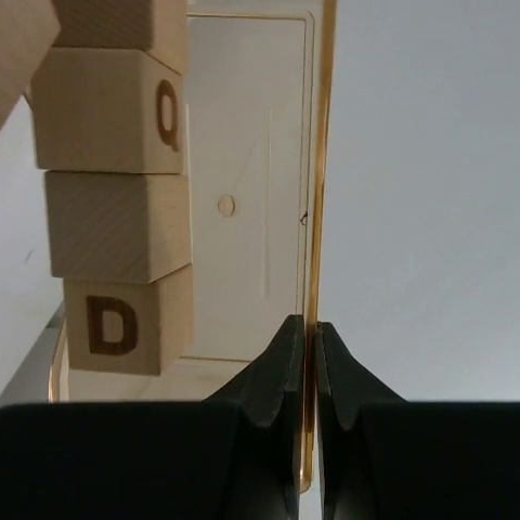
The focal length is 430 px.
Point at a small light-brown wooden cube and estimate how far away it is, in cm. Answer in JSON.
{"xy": [118, 226], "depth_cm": 11.4}
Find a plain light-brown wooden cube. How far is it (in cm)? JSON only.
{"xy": [106, 105], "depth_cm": 10.4}
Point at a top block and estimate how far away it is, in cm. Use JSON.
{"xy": [112, 29], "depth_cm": 10.1}
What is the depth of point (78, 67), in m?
0.101
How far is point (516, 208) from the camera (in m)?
0.570
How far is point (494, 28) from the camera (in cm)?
48.9
